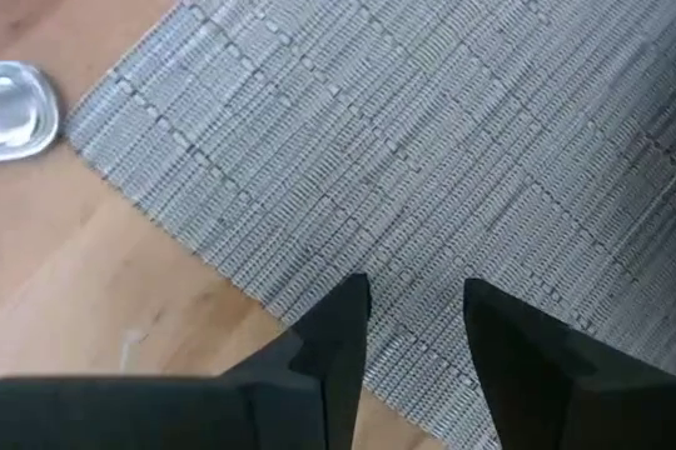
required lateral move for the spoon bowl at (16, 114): left
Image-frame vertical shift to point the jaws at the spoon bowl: up
